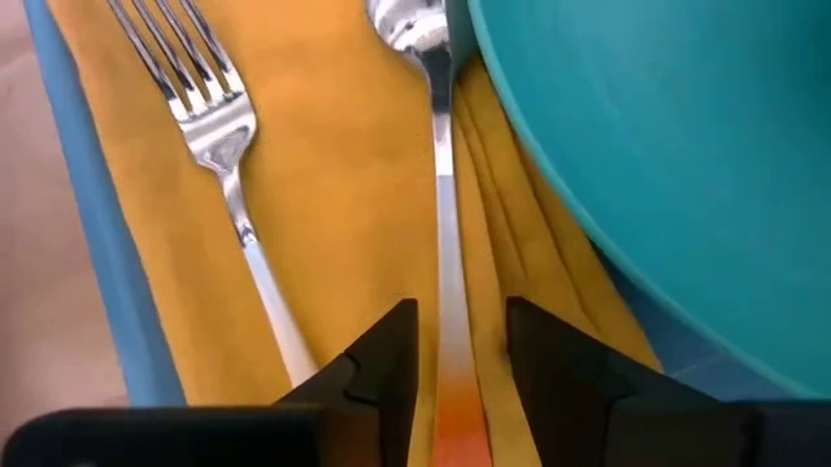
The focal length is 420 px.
**Sideways adjustment for the utensil handle at (257, 260)?**
5.8cm to the left

**Find the left/right offset of the fork at (214, 118) relative to the tips of the gripper.**
7.4cm to the left

**How far to go forward till I'm level with the utensil handle at (257, 260)?**
1.9cm

